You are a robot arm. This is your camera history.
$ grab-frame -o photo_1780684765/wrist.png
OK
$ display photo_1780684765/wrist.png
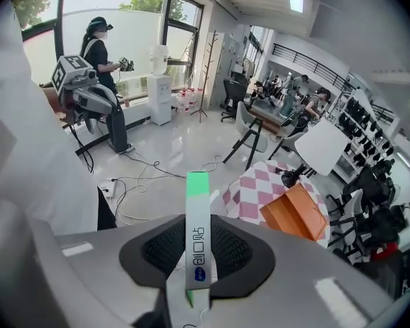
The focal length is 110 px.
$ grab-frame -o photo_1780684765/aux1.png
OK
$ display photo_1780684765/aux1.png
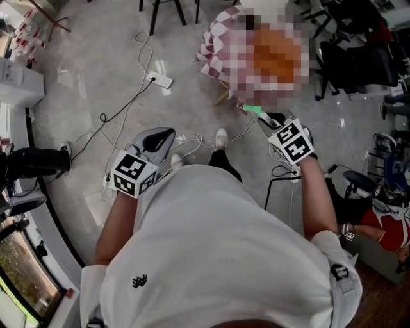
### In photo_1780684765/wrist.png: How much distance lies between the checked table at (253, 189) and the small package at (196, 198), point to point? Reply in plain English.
roughly 0.45 meters

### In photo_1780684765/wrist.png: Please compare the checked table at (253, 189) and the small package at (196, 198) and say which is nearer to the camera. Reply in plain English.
It looks like the small package is nearer.

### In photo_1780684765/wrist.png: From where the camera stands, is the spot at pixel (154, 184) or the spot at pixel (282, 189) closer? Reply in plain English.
Looks like the spot at pixel (282, 189).

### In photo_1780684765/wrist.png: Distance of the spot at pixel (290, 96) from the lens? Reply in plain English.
The camera is 2.66 meters from the spot at pixel (290, 96).

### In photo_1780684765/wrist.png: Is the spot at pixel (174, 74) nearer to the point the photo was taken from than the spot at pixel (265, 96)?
Yep

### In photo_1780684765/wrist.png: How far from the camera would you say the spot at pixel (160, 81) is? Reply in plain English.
About 1.43 meters.

